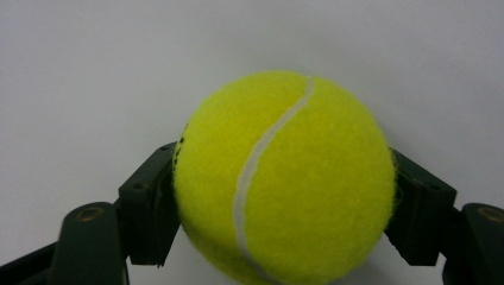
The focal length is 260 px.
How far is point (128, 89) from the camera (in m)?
0.127
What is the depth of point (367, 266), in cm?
11.0
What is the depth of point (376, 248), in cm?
11.1
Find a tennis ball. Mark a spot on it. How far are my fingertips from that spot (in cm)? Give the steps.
Where the fingertips would meet: pixel (272, 157), depth ~ 11.2 cm
Tennis ball: pixel (284, 175), depth ~ 5.8 cm
Forward = object depth - fingertip depth = 5.8 - 11.2 = -5.4 cm
Right of the fingertips ~ -0.1 cm
Down from the fingertips ~ 0.1 cm
Distance = sqrt(forward**2 + right**2 + down**2) = sqrt((-5.4)**2 + (-0.1)**2 + 0.1**2) = 5.4 cm
